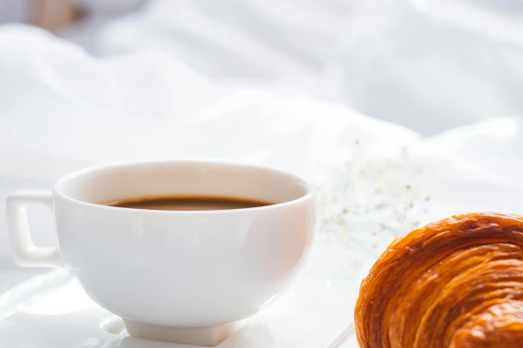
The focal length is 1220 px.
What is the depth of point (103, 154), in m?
0.713
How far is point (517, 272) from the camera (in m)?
0.414
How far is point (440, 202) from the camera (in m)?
0.663
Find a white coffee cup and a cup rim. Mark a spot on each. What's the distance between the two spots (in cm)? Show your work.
White coffee cup: at (175, 246), depth: about 43.2 cm
Cup rim: at (183, 161), depth: about 51.1 cm
Gap in the image plane: about 3.6 cm
Depth gap = 51.1 - 43.2 = 7.9 cm
Total distance = sqrt(gap in the image plane^2 + depth gap^2) = sqrt(3.6^2 + 7.9^2) = 8.7 cm
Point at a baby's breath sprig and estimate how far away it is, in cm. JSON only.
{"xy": [372, 203], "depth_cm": 64.7}
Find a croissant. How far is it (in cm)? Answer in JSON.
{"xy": [484, 306], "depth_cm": 40.5}
